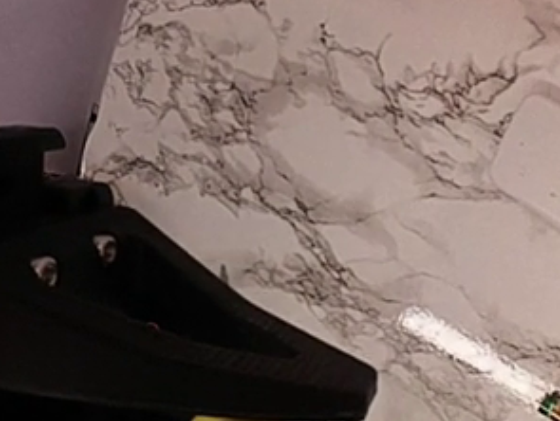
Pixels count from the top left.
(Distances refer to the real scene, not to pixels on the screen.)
straight-line distance the point at <456, 323> to the point at <409, 150> ... 4 inches.
the point at <376, 264> depth estimate ... 16 inches.
the point at <156, 251>–the point at <376, 264> distance ... 11 inches.
the point at <409, 150> z-depth ... 15 inches.
deeper of the point at <156, 251> and the point at <456, 323> ... The point at <456, 323>.
the point at <215, 302> distance from lens ... 5 inches.
viewer distance to the point at <331, 357> ... 5 inches.
the point at <224, 317> camera depth ... 5 inches.
